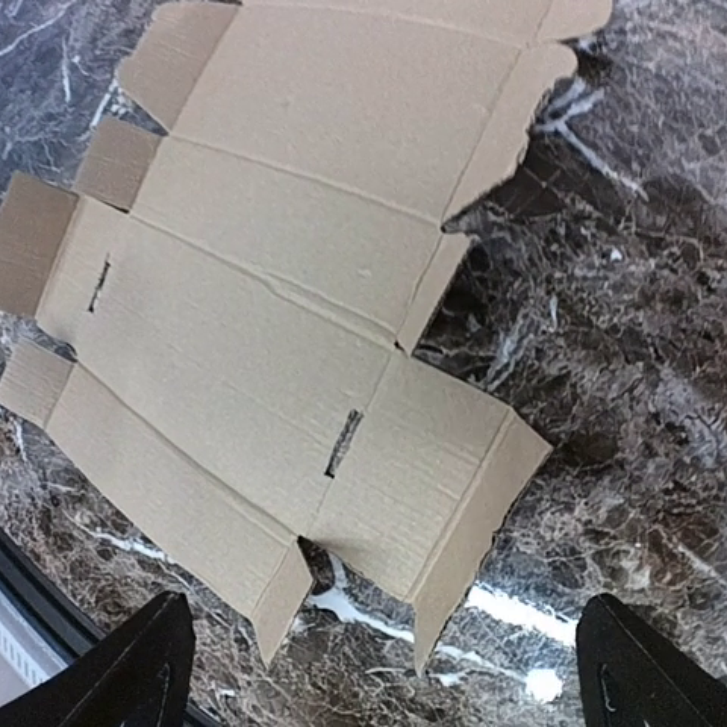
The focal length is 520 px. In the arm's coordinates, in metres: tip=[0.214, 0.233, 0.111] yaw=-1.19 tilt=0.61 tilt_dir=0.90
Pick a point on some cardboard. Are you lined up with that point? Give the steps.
Cardboard: at (243, 271)
Going straight down, the gripper lands at: (472, 526)
Gap right in the picture ≈ -0.104 m
Gap up in the picture ≈ 0.105 m
Picture right, in the arm's axes = (cos(yaw), sin(yaw)) = (cos(-1.19), sin(-1.19)) = (0.372, -0.928)
Picture up, in the arm's axes = (-sin(yaw), cos(yaw)) = (0.928, 0.372)
Move = gap right · picture right + gap up · picture up = -0.104 · (0.372, -0.928) + 0.105 · (0.928, 0.372) = (0.059, 0.136) m
Target = tip + move = (0.214, 0.233) + (0.059, 0.136) = (0.273, 0.369) m
Length of the move = √(0.059² + 0.136²) = 0.148 m
Lined up (within 0.02 m)? 0.148 ≥ 0.02, so no
